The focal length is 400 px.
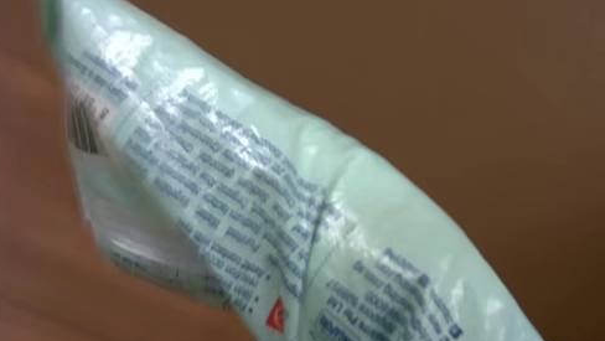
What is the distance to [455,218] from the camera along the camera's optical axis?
0.47 metres

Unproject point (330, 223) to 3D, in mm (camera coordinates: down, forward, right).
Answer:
(9, 70, 5)

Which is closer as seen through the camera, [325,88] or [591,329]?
[325,88]

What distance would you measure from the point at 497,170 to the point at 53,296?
41.3cm

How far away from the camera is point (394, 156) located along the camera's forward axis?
17.05 inches

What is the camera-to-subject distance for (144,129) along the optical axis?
7.5cm

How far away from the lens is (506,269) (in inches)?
19.54

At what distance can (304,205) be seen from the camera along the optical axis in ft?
0.23

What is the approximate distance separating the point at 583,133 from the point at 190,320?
1.301 ft

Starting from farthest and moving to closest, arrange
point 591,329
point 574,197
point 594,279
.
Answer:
point 591,329 → point 594,279 → point 574,197

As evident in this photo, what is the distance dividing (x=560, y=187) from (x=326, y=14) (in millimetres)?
304

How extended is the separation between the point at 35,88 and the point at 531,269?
1.943ft

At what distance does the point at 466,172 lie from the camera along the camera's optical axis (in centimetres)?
42.6

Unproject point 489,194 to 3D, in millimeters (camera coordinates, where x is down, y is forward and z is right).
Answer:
(26, 436, 209)

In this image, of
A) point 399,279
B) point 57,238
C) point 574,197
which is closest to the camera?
point 399,279

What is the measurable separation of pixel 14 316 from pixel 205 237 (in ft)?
0.90

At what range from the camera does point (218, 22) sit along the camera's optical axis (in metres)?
0.39

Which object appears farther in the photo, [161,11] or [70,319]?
[161,11]

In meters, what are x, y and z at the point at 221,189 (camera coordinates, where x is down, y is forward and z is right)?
(0.003, 0.073, -0.014)

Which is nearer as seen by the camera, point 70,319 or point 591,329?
point 70,319

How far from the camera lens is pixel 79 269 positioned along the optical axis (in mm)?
308

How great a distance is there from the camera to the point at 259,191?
0.07m

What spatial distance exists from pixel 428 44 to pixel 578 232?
0.952 feet
